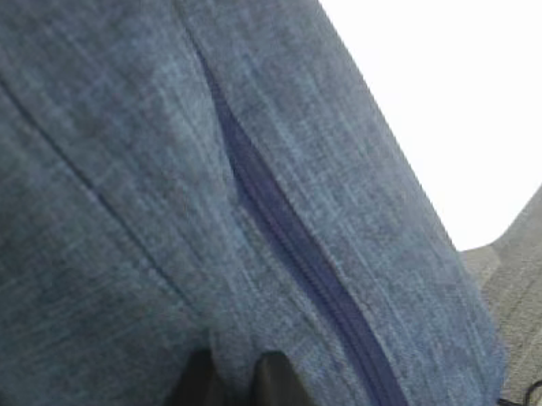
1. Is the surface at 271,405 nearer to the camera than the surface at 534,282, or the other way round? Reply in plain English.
It's the surface at 271,405.
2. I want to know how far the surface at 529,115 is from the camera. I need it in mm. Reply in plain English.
That's 487 mm.
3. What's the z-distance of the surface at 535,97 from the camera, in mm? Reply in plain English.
Estimated at 492 mm.
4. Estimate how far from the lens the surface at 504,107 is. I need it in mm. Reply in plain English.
The surface at 504,107 sits about 478 mm away.
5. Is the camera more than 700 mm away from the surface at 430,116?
no
